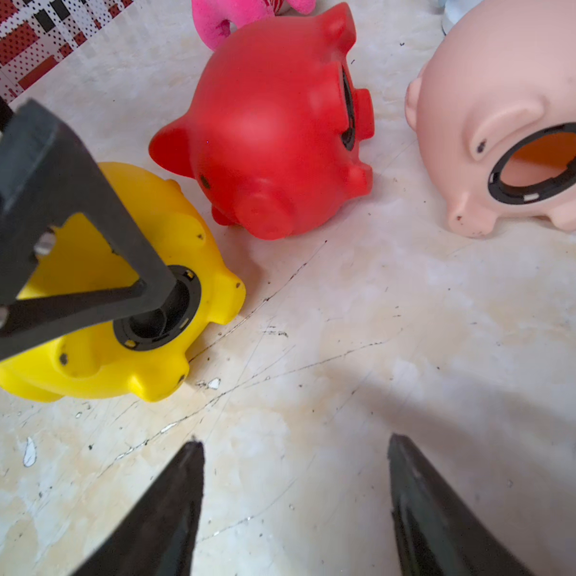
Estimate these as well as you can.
Edge to edge, how wide is the red pig @ (x=274, y=125)? Reply in plain English.
=> The real width of the red pig @ (x=274, y=125) is roughly 0.141 m.
Distance of the red pig @ (x=274, y=125) from the lens? Reply in plain English.
=> The red pig @ (x=274, y=125) sits 0.153 m from the camera.
